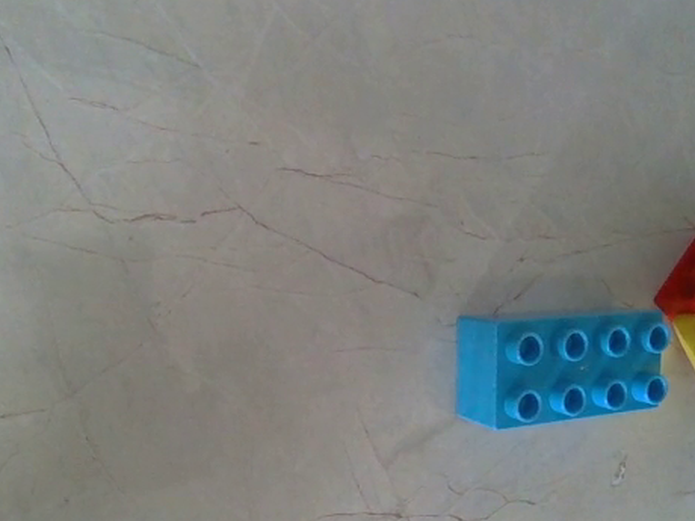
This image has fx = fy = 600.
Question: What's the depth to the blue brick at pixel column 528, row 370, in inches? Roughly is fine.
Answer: ~7 in

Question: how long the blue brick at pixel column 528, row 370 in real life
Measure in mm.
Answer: ~64 mm

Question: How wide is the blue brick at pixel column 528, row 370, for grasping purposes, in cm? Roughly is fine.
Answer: ~3 cm

